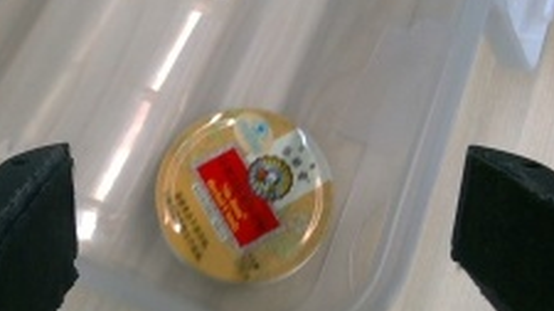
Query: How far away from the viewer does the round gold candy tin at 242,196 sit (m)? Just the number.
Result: 0.213
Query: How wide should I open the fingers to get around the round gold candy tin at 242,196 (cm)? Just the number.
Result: 7.0
